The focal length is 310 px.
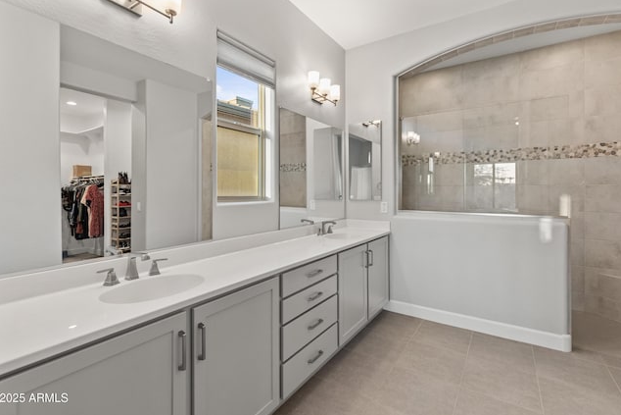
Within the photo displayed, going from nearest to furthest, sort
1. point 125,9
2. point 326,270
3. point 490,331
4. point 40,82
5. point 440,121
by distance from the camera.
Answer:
1. point 40,82
2. point 125,9
3. point 326,270
4. point 490,331
5. point 440,121

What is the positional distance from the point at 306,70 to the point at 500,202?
6.97 feet

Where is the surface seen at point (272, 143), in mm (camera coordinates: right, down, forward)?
(-292, -491, 2392)

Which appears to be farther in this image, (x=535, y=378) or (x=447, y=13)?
(x=447, y=13)

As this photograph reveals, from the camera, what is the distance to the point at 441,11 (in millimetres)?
2658

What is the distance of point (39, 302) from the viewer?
3.65 ft

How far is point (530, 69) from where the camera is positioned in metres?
3.14

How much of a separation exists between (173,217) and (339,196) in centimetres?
189

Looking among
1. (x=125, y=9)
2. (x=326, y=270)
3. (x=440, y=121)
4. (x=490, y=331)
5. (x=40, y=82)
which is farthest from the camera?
(x=440, y=121)

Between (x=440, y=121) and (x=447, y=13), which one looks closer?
(x=447, y=13)

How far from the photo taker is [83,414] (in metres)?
0.87

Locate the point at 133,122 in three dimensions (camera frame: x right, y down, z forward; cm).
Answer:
(-85, -41, 149)

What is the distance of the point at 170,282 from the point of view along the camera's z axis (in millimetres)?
1469

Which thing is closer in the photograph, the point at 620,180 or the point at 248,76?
the point at 248,76

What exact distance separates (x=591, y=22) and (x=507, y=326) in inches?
97.3

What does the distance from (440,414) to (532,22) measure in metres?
2.90

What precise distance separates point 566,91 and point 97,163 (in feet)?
13.2

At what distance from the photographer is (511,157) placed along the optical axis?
2928 mm

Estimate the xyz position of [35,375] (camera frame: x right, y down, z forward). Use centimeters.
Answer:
(-68, 42, 77)

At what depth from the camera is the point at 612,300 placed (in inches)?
117

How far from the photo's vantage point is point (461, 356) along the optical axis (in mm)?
2266

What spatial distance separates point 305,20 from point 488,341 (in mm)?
3104

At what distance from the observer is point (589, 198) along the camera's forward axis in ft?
10.1
